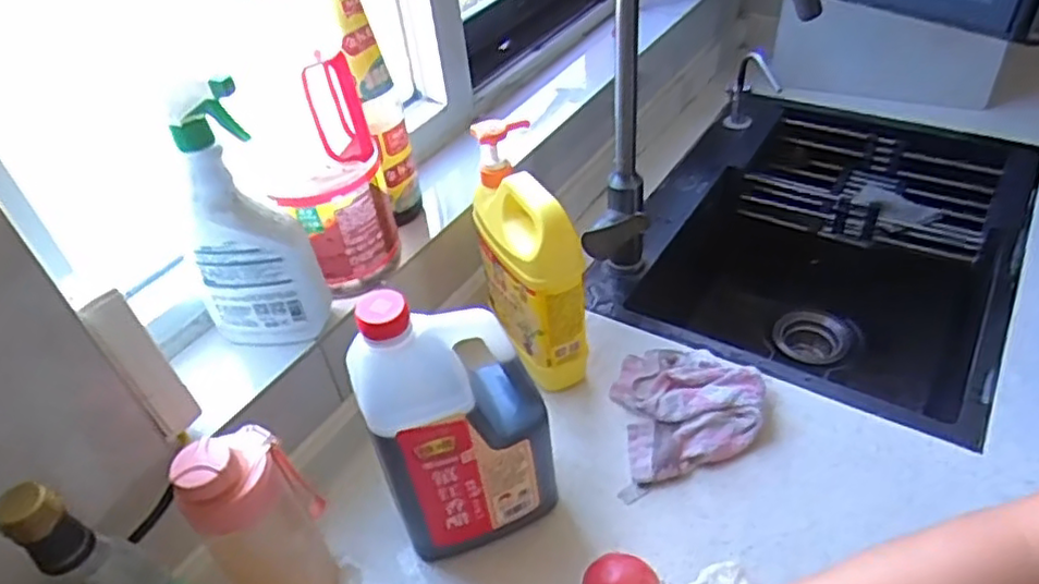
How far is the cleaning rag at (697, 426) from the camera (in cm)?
70.2
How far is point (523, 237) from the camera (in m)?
0.692
